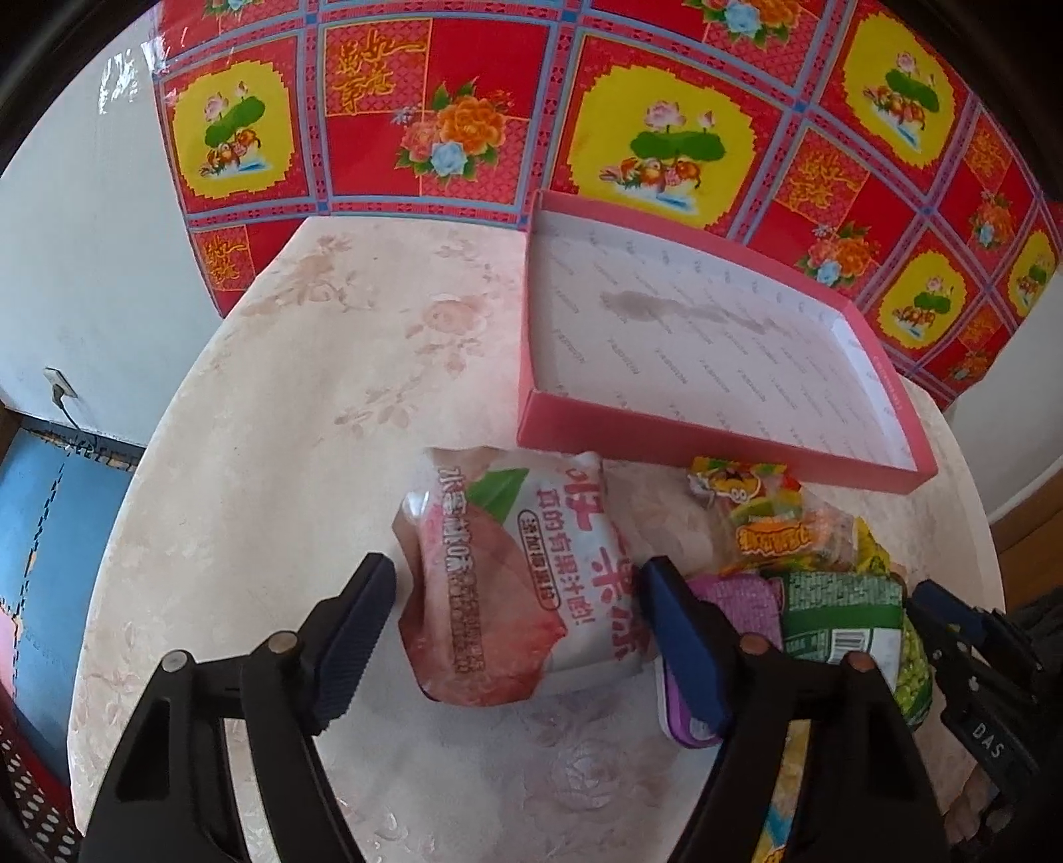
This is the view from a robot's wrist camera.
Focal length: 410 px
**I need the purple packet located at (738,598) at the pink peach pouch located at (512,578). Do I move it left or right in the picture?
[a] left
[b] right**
a

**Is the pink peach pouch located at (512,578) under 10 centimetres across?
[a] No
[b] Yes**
b

